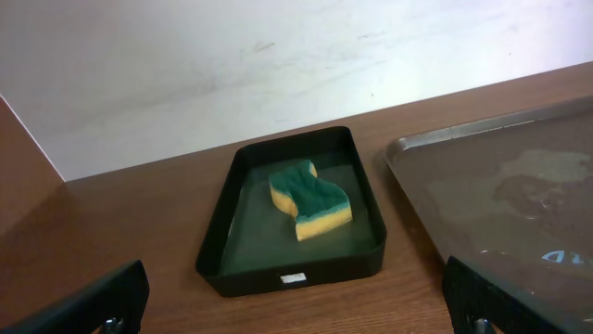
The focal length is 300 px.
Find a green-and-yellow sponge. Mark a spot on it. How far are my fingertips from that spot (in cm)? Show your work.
Where the fingertips would meet: at (294, 274), depth ≈ 9.5 cm
Green-and-yellow sponge: at (308, 198), depth ≈ 35.8 cm
Forward = object depth - fingertip depth = 35.8 - 9.5 = 26.3 cm
Right of the fingertips ≈ 1.3 cm
Down from the fingertips ≈ 0.2 cm
Distance = sqrt(forward^2 + right^2 + down^2) = sqrt(26.3^2 + 1.3^2 + 0.2^2) = 26.3 cm
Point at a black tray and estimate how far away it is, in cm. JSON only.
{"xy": [254, 260], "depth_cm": 33.1}
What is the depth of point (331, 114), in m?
0.616
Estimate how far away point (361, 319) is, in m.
0.253
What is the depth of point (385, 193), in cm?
38.3
